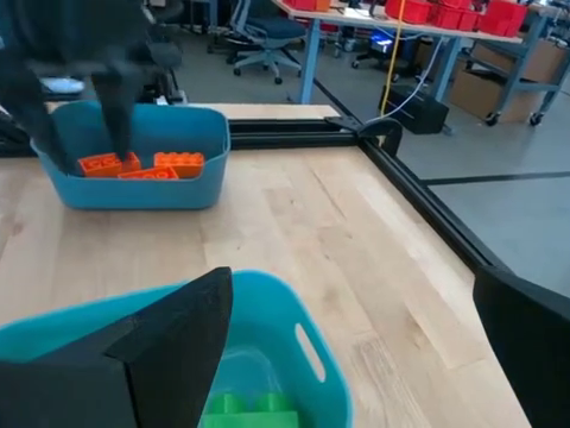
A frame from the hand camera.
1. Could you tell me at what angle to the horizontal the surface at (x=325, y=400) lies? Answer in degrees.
around 79 deg
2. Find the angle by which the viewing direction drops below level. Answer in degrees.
around 37 deg
